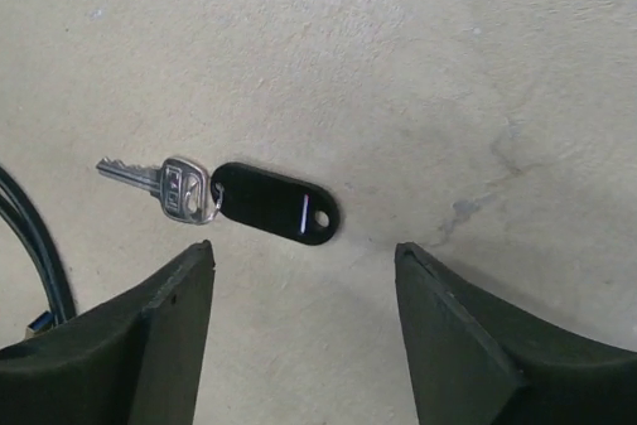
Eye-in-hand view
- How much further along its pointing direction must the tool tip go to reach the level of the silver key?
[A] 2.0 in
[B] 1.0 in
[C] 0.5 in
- A
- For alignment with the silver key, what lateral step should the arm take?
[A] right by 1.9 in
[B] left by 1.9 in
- B
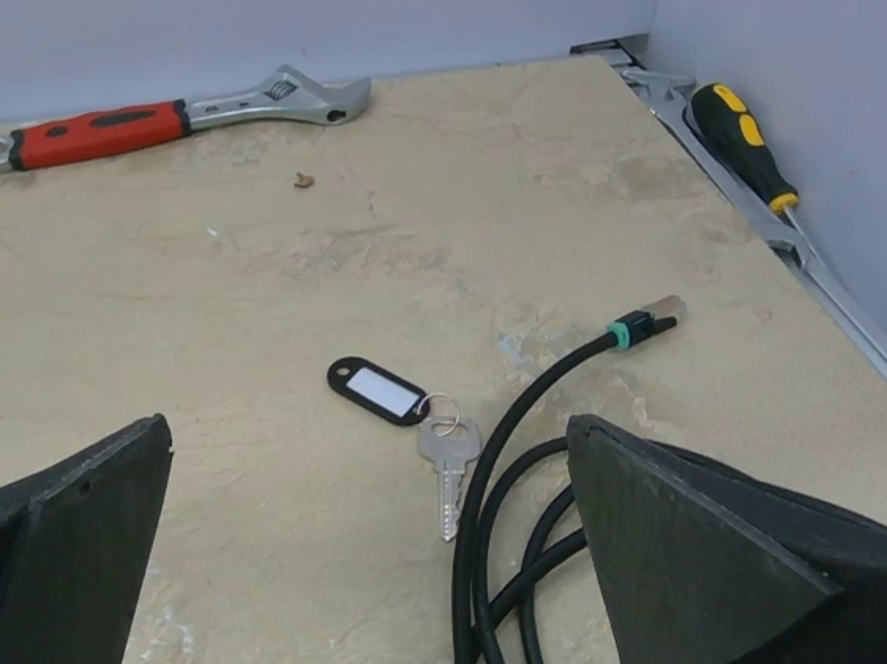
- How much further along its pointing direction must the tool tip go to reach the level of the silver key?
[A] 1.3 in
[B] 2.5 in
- B
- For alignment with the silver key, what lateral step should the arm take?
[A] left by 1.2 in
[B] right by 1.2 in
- B
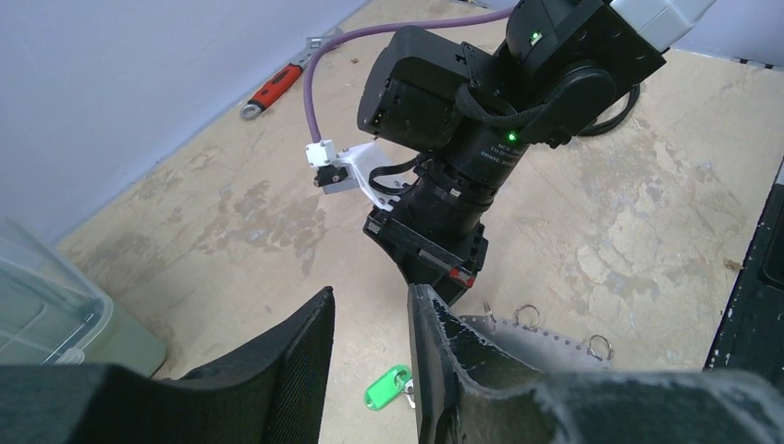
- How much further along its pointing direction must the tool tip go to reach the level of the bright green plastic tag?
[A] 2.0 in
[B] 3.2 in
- A
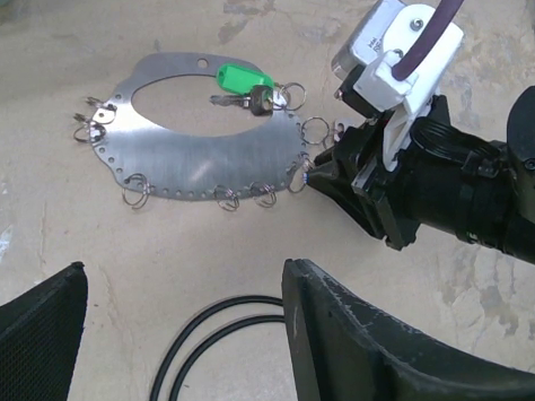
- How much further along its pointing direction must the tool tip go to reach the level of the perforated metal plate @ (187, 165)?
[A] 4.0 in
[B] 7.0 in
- B
